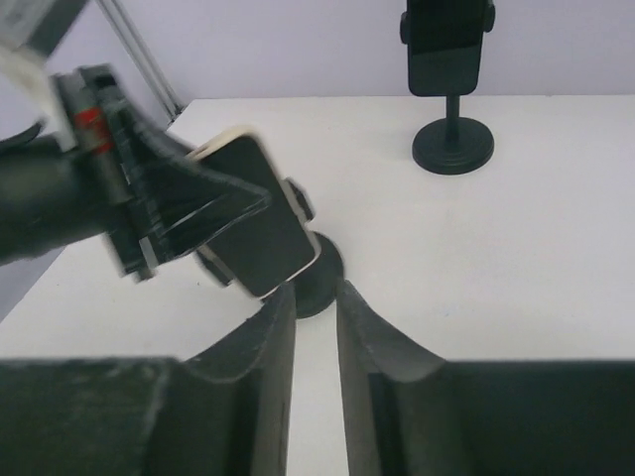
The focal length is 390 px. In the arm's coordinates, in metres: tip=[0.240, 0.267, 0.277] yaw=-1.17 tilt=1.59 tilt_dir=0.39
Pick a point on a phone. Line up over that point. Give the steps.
Phone: at (444, 40)
Where the gripper would land: (393, 447)
Gap right in the picture ≈ 0.117 m
Gap up in the picture ≈ 0.335 m
Picture right, in the arm's axes = (cos(yaw), sin(yaw)) = (cos(-1.17), sin(-1.17)) = (0.390, -0.921)
Picture up, in the arm's axes = (-sin(yaw), cos(yaw)) = (0.921, 0.390)
Move = gap right * picture right + gap up * picture up = 0.117 * (0.390, -0.921) + 0.335 * (0.921, 0.390) = (0.354, 0.023) m
New position = tip + move = (0.240, 0.267) + (0.354, 0.023) = (0.594, 0.290) m
Length of the move = sqrt(0.354^2 + 0.023^2) = 0.355 m
Lined up to begin with (within 0.02 m)? 0.355 >= 0.02, so no
